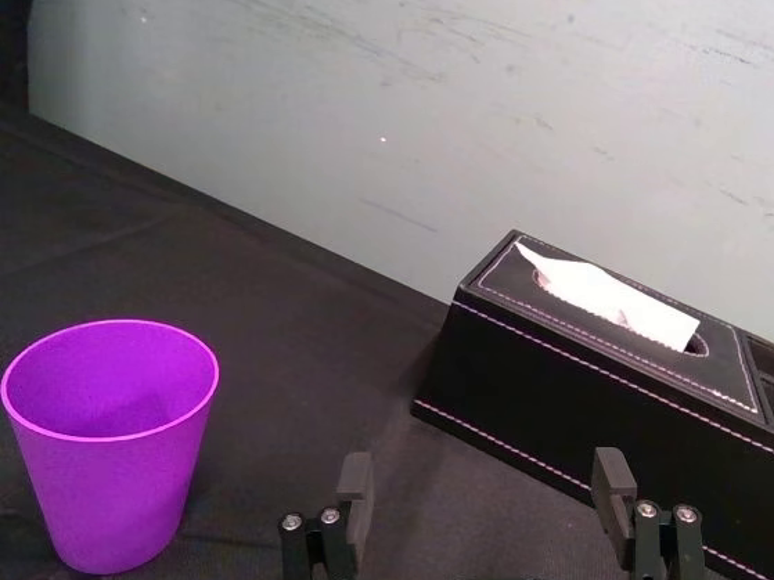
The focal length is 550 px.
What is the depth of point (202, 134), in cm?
80.9
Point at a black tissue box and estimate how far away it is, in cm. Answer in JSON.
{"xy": [734, 427], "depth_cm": 27.0}
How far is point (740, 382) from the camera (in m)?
0.301
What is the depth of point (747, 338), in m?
0.363
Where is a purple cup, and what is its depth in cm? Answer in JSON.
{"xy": [105, 399], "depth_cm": 21.8}
